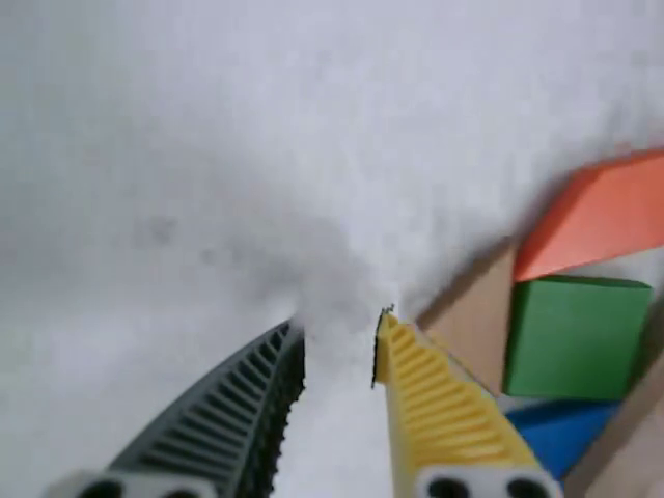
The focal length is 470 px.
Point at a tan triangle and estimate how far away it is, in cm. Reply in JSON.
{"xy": [477, 322], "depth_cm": 13.1}
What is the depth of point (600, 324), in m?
0.129
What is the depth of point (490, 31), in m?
0.112
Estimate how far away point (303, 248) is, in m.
0.130
